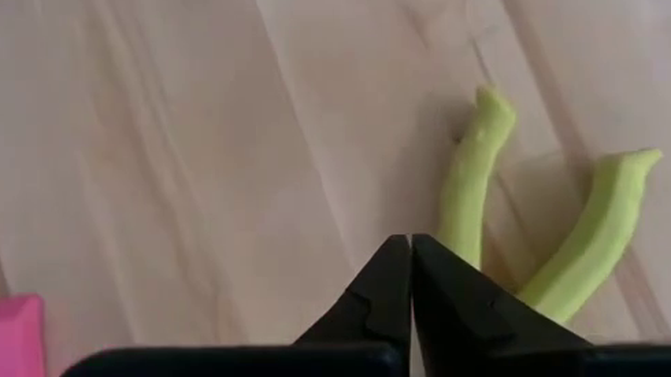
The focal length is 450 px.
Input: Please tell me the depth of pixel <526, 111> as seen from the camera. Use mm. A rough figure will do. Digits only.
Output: 157
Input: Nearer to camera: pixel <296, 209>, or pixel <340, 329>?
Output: pixel <340, 329>
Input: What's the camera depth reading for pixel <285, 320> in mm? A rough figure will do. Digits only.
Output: 169
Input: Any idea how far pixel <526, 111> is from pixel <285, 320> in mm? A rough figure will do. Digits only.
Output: 118
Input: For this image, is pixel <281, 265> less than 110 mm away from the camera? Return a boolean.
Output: false
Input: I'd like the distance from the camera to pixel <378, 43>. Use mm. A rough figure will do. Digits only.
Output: 170
